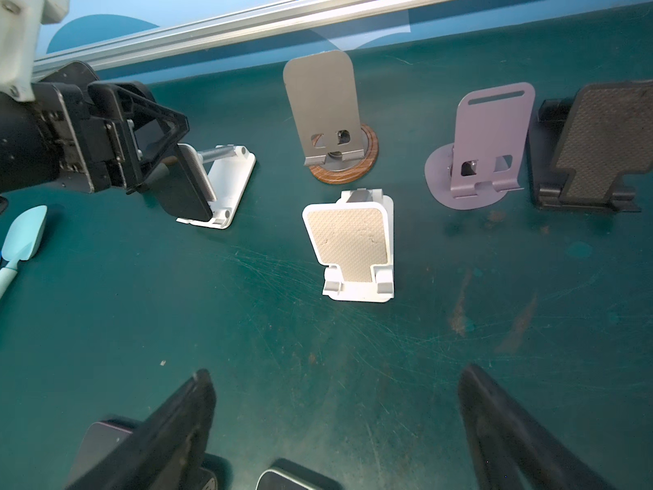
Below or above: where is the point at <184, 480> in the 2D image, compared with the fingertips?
Below
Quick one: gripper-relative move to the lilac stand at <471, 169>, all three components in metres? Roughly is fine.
Right by 0.13 m, up by 0.02 m, forward by 0.18 m
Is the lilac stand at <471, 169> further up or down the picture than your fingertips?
Up
